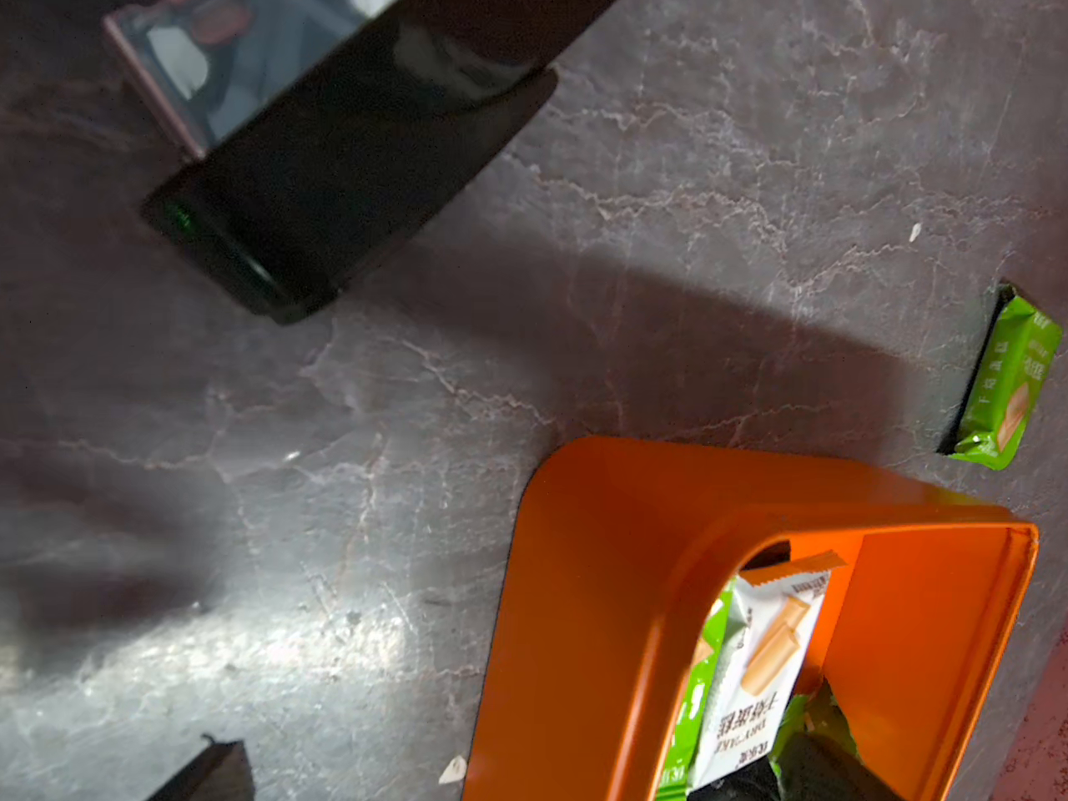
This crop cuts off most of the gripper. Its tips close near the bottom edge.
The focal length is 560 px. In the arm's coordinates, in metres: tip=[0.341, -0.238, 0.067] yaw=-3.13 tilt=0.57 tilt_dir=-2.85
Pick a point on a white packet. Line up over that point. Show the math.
White packet: pixel (778, 599)
Spot straight below the gripper: (403, 603)
Offset right in the image ≈ 0.100 m
Offset up in the image ≈ -0.012 m
Image right, in the arm's axes = (cos(yaw), sin(yaw)) = (cos(-3.13), sin(-3.13)) = (-1.000, -0.012)
Image up, in the arm's axes = (-sin(yaw), cos(yaw)) = (0.012, -1.000)
Move = offset right * image right + offset up * image up = 0.100 * (-1.000, -0.012) + (-0.012) * (0.012, -1.000) = (-0.100, 0.011) m
New position = tip + move = (0.341, -0.238) + (-0.100, 0.011) = (0.241, -0.227) m
Length of the move = sqrt((-0.100)^2 + 0.011^2) = 0.101 m
Lined up to begin with (within 0.02 m)? 0.101 >= 0.02, so no
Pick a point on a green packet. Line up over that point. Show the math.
Green packet: pixel (1022, 341)
Spot straight below the gripper: (403, 603)
Offset right in the image ≈ 0.294 m
Offset up in the image ≈ 0.040 m
Image right, in the arm's axes = (cos(yaw), sin(yaw)) = (cos(-3.13), sin(-3.13)) = (-1.000, -0.012)
Image up, in the arm's axes = (-sin(yaw), cos(yaw)) = (0.012, -1.000)
Move = offset right * image right + offset up * image up = 0.294 * (-1.000, -0.012) + 0.040 * (0.012, -1.000) = (-0.294, -0.044) m
New position = tip + move = (0.341, -0.238) + (-0.294, -0.044) = (0.047, -0.282) m
Length of the move = sqrt((-0.294)^2 + (-0.044)^2) = 0.297 m
Lined up to begin with (within 0.02 m)? 0.297 >= 0.02, so no
